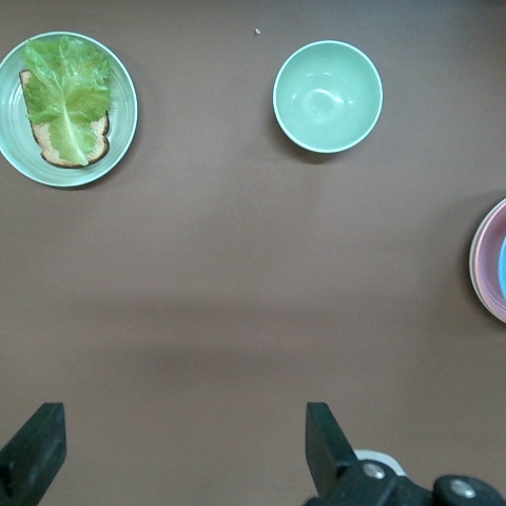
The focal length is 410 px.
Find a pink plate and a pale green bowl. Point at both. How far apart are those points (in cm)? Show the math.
Pink plate: pixel (488, 239), depth ≈ 53.5 cm
Pale green bowl: pixel (327, 97), depth ≈ 53.5 cm
Offset in the image plane ≈ 28.4 cm
Depth offset = 53.5 - 53.5 = 0.0 cm
Straight-line distance = sqrt(offset in the image plane^2 + depth offset^2) = sqrt(28.4^2 + 0.0^2) = 28.4 cm
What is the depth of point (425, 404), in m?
0.583
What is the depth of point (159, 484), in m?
0.604
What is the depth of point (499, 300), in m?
0.542
